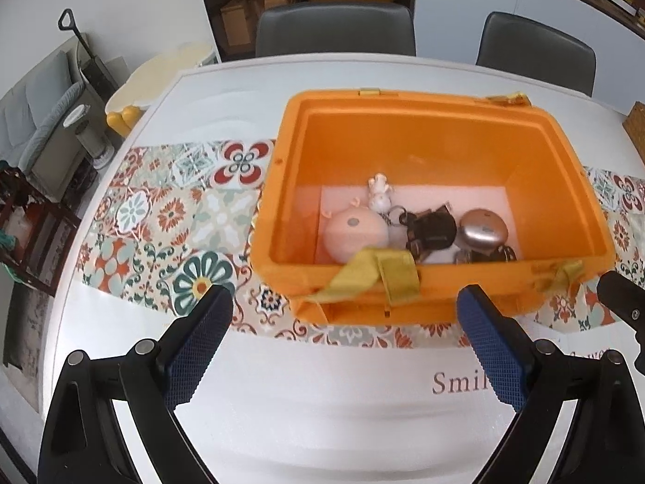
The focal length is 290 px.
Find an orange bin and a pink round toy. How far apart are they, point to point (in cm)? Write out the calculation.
Orange bin: pixel (336, 138), depth ≈ 29.9 cm
Pink round toy: pixel (354, 228), depth ≈ 29.4 cm
Offset in the image plane ≈ 9.7 cm
Depth offset = 29.9 − 29.4 = 0.5 cm
Distance = √(offset in the image plane² + depth offset²) = √(9.7² + 0.5²) = 9.7 cm
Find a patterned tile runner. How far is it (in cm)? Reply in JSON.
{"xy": [171, 230], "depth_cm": 35.4}
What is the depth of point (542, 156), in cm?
26.0
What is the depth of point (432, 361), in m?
0.259
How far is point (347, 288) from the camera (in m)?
0.162
